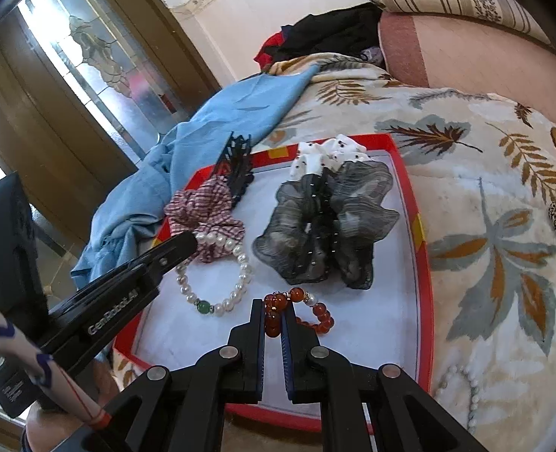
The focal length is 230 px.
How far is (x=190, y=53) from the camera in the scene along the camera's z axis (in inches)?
33.59

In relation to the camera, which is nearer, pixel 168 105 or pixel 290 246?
pixel 290 246

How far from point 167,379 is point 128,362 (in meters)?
0.220

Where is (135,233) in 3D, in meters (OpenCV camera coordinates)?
(-0.207, 0.007, 0.293)

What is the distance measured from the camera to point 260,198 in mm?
259

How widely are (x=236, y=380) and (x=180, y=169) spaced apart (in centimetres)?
36.4

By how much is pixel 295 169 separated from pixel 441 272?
0.164 m

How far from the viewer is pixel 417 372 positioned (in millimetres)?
100

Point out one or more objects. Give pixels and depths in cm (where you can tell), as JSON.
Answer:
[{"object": "striped sleeve", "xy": [27, 360]}, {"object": "lid", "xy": [422, 250], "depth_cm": 13.1}, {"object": "red bead bracelet", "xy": [299, 314]}, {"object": "loose pearl strand", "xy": [462, 390]}]

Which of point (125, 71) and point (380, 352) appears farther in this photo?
point (125, 71)

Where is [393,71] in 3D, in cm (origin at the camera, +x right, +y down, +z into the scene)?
(27.9, -37.7, 41.9)

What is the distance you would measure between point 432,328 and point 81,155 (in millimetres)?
1053

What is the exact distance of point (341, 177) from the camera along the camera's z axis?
5.89 inches

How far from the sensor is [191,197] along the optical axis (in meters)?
0.219

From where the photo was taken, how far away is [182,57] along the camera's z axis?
836 millimetres

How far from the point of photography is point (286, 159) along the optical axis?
11.18 inches

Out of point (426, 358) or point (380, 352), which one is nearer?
point (426, 358)

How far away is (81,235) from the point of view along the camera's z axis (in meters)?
0.697
